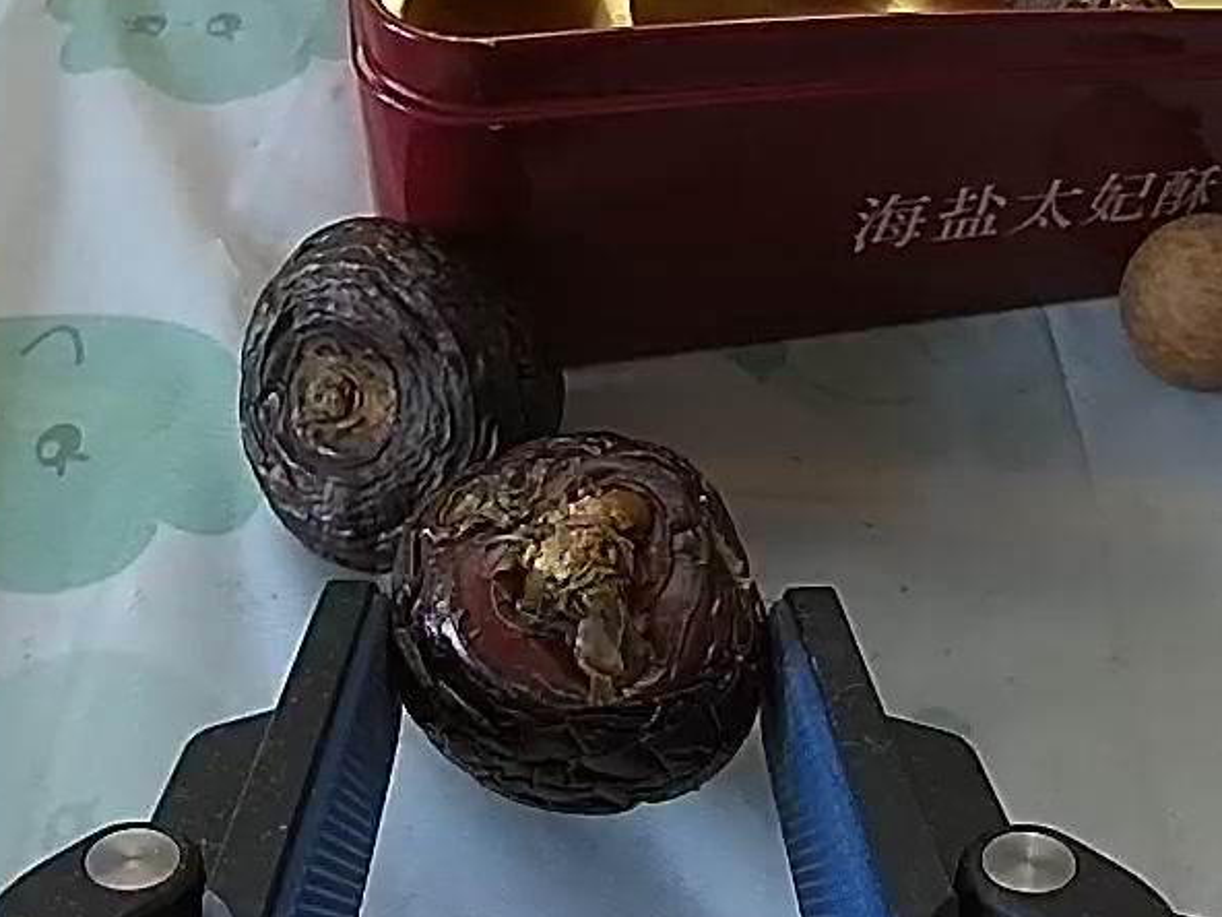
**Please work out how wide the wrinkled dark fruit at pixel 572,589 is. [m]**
About 0.033m

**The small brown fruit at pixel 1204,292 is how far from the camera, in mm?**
About 154mm

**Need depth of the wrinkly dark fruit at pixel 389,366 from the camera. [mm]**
About 133mm

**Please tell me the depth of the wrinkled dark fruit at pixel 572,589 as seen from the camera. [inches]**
About 4.3in

